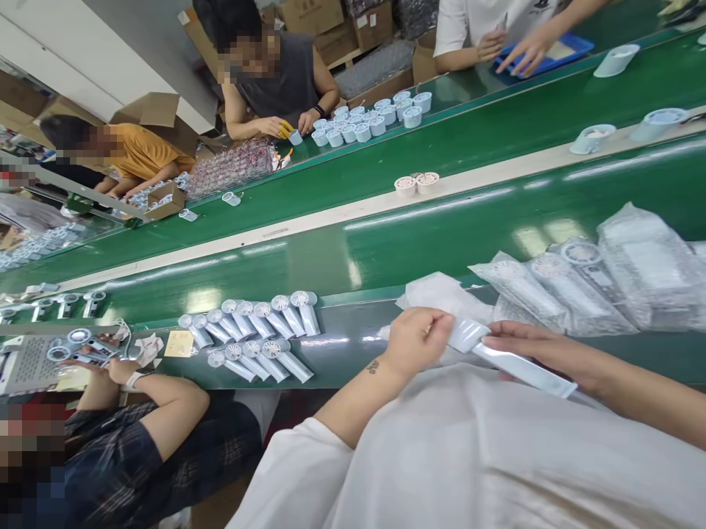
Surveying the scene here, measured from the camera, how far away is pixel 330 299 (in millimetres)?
645

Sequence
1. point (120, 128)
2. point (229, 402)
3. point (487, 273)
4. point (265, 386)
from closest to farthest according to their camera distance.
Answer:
1. point (487, 273)
2. point (265, 386)
3. point (229, 402)
4. point (120, 128)

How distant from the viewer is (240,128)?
3.178 feet

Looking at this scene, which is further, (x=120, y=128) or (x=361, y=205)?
(x=120, y=128)

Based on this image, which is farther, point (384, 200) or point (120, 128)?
point (120, 128)

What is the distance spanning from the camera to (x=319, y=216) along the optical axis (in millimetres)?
779

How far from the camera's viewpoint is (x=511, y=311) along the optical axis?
0.541 m

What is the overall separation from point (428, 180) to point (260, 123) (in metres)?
0.763

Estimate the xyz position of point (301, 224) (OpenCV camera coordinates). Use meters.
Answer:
(-0.182, -0.186, 0.787)

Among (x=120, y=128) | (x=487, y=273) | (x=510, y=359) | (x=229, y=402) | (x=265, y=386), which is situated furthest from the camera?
(x=120, y=128)

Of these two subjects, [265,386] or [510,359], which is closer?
[510,359]

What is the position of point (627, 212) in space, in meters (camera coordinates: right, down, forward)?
(0.442, -0.113, 0.456)

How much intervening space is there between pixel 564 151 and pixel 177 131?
2.563 meters

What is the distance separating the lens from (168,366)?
712mm

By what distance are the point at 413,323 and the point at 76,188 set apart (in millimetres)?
1409

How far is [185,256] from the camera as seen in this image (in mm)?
891

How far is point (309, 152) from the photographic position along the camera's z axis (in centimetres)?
99.9

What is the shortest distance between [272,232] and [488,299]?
2.264ft

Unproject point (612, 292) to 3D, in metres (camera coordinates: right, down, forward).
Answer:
(0.465, 0.067, 0.502)

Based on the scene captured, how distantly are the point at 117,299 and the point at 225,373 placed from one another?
2.567 feet

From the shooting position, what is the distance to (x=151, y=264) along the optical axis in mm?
932

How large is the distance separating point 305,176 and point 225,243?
0.468 meters

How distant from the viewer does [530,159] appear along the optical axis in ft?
2.183
